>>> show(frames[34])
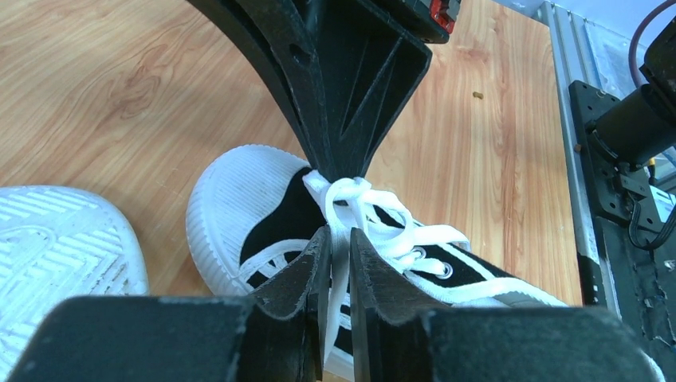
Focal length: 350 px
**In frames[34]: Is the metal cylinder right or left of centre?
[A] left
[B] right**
B

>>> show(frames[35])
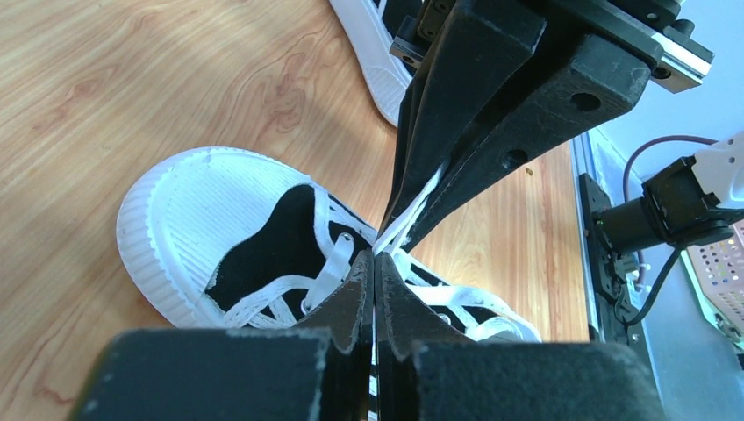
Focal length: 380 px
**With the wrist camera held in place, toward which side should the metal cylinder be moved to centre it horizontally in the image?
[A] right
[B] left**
B

